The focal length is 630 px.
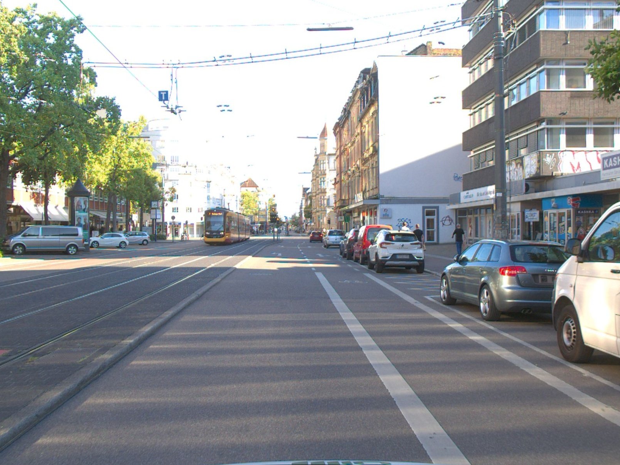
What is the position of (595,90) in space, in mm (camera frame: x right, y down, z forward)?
(6114, -2900, 13429)

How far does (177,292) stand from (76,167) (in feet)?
152

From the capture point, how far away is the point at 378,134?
179 feet

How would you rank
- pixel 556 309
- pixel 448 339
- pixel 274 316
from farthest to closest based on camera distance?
1. pixel 274 316
2. pixel 448 339
3. pixel 556 309

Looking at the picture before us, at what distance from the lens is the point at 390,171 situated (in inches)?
2131

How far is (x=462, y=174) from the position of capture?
5439 cm

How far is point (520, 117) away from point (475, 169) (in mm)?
10207

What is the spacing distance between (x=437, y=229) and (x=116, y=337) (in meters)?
47.8

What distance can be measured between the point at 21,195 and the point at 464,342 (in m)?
59.2

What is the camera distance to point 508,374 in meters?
6.88

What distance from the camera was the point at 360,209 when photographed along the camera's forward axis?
6423cm

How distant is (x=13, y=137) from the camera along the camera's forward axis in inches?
1685

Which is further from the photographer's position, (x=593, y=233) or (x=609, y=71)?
(x=609, y=71)

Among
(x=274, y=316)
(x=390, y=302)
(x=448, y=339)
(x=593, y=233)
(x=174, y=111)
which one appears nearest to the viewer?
(x=593, y=233)

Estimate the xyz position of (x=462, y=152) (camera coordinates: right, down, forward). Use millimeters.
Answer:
(13236, -6676, 54407)

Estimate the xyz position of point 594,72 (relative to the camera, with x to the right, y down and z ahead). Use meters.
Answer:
(5.68, -3.04, 12.47)

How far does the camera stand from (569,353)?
25.5ft

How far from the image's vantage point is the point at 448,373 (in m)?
6.96

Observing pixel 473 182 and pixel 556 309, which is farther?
pixel 473 182

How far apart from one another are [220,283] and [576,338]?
11704 millimetres

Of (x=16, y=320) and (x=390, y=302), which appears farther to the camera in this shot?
(x=390, y=302)

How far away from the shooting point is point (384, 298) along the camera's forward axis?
14.8 meters

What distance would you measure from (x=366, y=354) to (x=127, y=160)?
72955 mm
